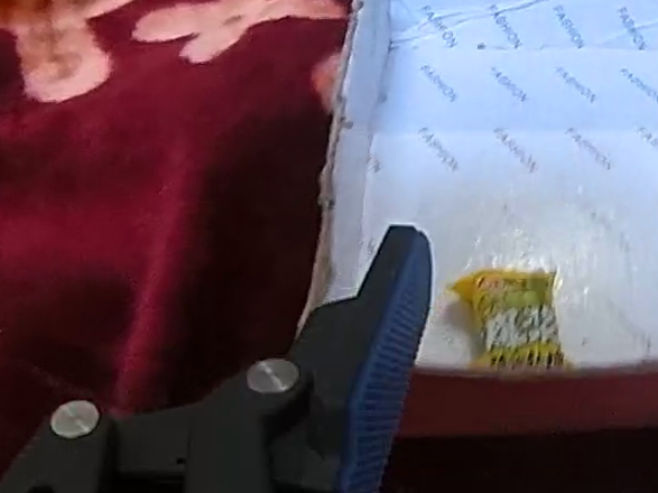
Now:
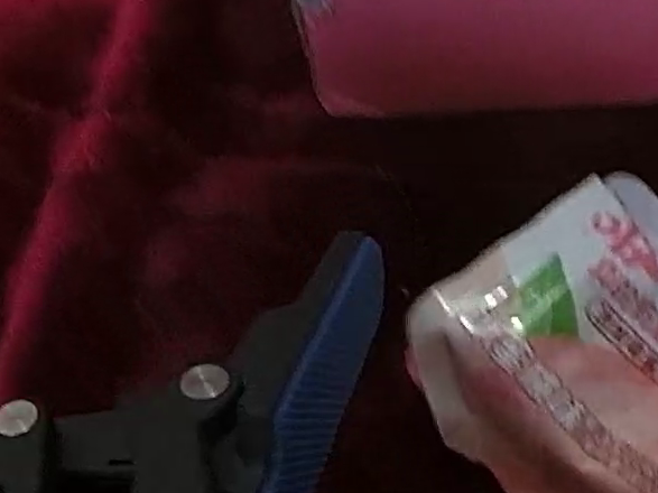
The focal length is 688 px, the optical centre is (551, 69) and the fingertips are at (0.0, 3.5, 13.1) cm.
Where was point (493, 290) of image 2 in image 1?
out of view
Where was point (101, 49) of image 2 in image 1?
[121, 335]
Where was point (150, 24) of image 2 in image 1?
[168, 320]
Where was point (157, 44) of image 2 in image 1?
[175, 342]
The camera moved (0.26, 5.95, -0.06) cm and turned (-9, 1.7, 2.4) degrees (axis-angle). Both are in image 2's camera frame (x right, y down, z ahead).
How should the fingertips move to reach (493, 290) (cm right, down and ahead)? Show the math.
Match in image 1: out of view, so can't triangulate
Depth by eye ≈ 12.4 cm
Right of the camera ≈ -1.1 cm
Down from the camera ≈ 4.2 cm
From the fingertips = (right, down, depth) - fingertips = (-1.1, 4.2, 12.4) - (0.0, 3.5, 13.1) = (-1.1, 0.7, -0.7) cm
Between the fingers? yes
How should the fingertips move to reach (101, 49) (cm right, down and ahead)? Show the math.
Match in image 1: (121, 335)
Lens distortion: too large to triangulate
Depth by eye ≈ 15.7 cm
Right of the camera ≈ -12.1 cm
Down from the camera ≈ -0.5 cm
From the fingertips = (right, down, depth) - fingertips = (-12.1, -0.5, 15.7) - (0.0, 3.5, 13.1) = (-12.1, -4.0, 2.6) cm
Between the fingers? no
